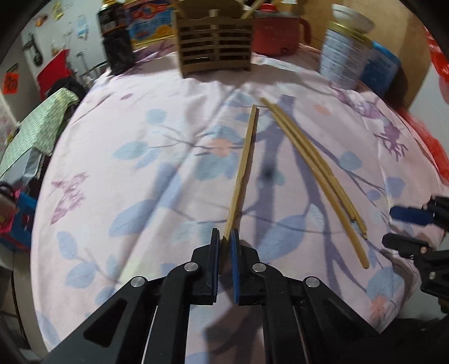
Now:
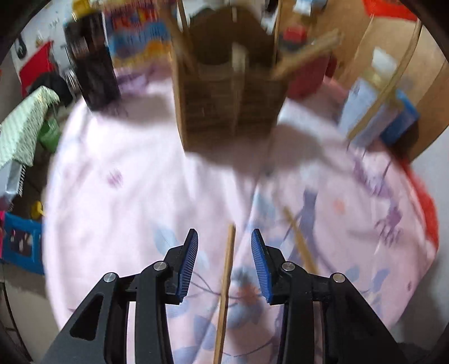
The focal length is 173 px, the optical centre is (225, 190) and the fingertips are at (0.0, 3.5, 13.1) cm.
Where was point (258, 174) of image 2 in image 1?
[239, 85]
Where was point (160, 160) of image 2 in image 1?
[163, 84]
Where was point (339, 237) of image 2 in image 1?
[325, 127]
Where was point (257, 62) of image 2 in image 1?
[228, 16]
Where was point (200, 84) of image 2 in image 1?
[190, 28]
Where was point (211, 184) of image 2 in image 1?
[199, 89]
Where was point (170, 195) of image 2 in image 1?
[167, 96]
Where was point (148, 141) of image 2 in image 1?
[155, 78]
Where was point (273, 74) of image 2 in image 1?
[240, 18]
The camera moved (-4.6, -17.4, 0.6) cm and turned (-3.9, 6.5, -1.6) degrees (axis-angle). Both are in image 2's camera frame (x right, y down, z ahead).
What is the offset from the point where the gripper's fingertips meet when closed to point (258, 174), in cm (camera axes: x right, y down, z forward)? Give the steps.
Match in image 1: (239, 85)
Lens distortion: too large to triangulate
Estimated depth ≈ 23.4 cm
Right of the camera = (x - centre x) · depth / focal length = (258 - 225) · 23.4 / 173 = 4.5 cm
Down from the camera = (y - centre y) · depth / focal length = (174 - 190) · 23.4 / 173 = -2.2 cm
From the fingertips = (right, down, depth) - fingertips = (4.5, -2.2, 23.4) - (0.0, 3.5, 13.1) = (4.5, -5.7, 10.3) cm
Would the fingertips close on that exact spot? no
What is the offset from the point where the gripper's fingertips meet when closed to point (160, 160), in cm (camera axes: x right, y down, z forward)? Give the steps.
Match in image 1: (163, 84)
Lens distortion: too large to triangulate
Estimated depth ≈ 22.3 cm
Right of the camera ≈ -8.9 cm
Down from the camera ≈ -4.2 cm
From the fingertips = (right, down, depth) - fingertips = (-8.9, -4.2, 22.3) - (0.0, 3.5, 13.1) = (-8.9, -7.7, 9.2) cm
Would the fingertips close on that exact spot? no
